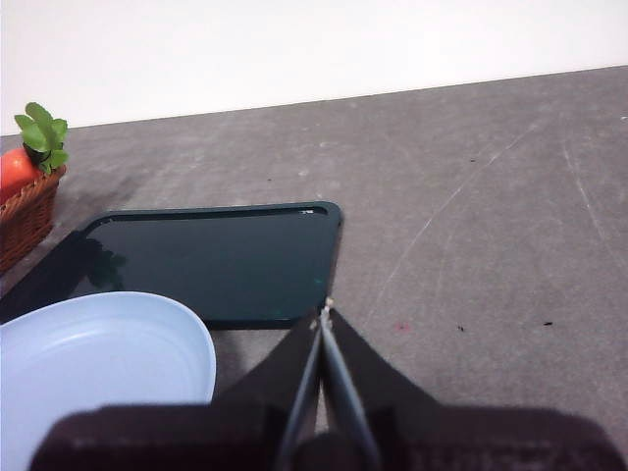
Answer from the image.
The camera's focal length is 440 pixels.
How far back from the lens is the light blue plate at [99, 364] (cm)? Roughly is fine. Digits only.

30

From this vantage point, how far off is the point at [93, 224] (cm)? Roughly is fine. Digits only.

46

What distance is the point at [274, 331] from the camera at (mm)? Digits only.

306

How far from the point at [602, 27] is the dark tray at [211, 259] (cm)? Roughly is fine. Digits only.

65

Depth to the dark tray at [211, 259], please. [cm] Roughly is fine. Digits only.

38

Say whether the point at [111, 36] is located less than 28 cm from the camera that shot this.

nope

